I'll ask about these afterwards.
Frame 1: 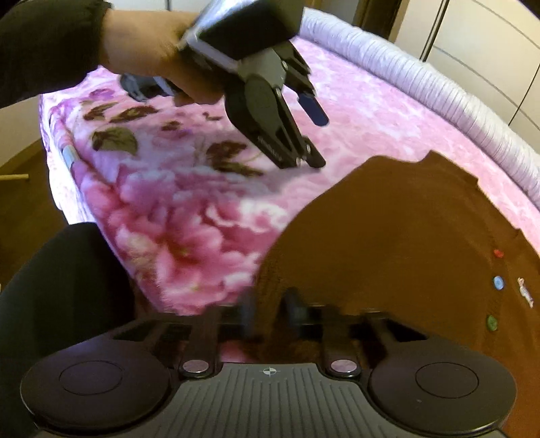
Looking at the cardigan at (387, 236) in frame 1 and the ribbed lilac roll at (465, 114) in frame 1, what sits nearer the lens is the cardigan.
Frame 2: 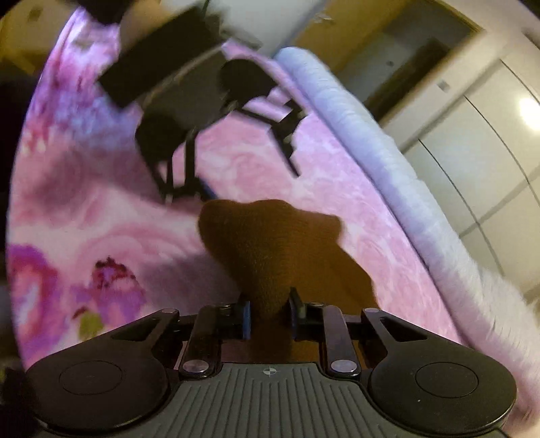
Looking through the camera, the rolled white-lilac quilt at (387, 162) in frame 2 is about 66.3 centimetres away.
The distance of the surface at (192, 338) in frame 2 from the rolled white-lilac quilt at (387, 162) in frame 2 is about 73.7 centimetres.
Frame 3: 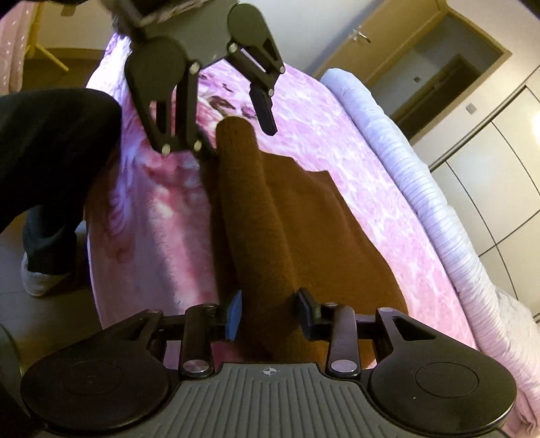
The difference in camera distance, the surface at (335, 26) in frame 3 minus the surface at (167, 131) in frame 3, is 117.2 centimetres.
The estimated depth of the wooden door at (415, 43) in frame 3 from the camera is 146.3 centimetres.
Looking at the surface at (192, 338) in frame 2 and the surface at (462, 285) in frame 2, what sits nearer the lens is the surface at (192, 338) in frame 2.
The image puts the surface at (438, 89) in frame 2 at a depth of 134.8 centimetres.
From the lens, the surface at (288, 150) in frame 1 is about 20.9 centimetres away.
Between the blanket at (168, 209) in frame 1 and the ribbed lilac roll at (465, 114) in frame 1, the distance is 77.0 centimetres.
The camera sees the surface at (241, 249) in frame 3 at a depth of 14.4 centimetres.
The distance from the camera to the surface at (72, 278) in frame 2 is 12.6 centimetres.
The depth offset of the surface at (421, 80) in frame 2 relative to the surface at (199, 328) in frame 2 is 133.3 centimetres.
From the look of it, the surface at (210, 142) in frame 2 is 31.2 centimetres from the camera.
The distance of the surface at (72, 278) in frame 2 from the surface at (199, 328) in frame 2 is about 12.0 centimetres.
